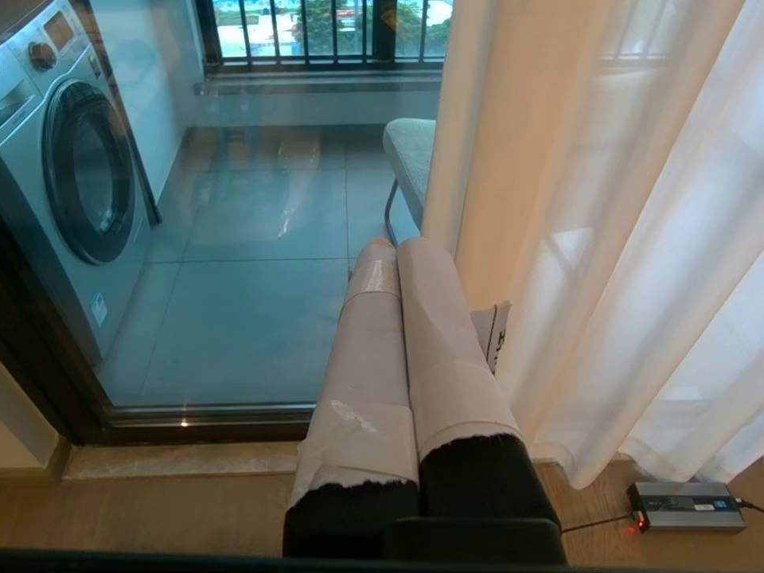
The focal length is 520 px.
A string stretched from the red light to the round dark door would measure 140 centimeters.
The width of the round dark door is 14 centimeters.
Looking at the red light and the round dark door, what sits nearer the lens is the round dark door.
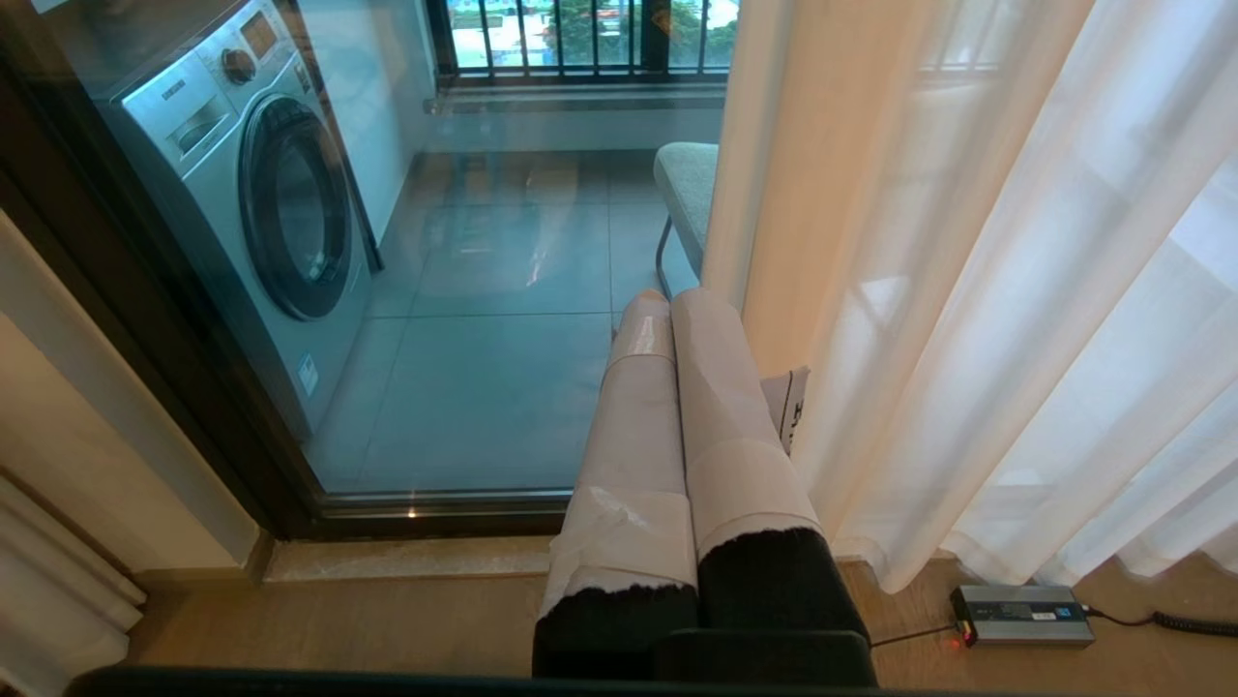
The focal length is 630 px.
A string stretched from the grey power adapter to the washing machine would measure 146 centimeters.
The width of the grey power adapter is 11 centimeters.
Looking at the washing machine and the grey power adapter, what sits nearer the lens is the washing machine.
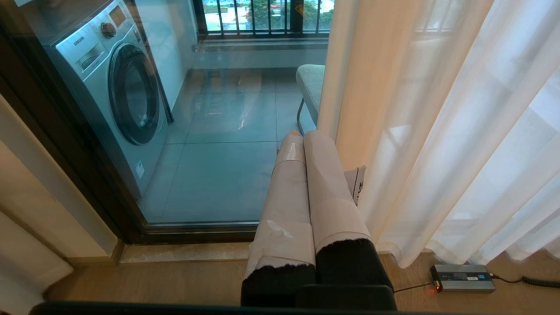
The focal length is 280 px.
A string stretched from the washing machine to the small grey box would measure 148 centimeters.
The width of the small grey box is 10 centimeters.
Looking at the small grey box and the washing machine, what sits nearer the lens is the washing machine.
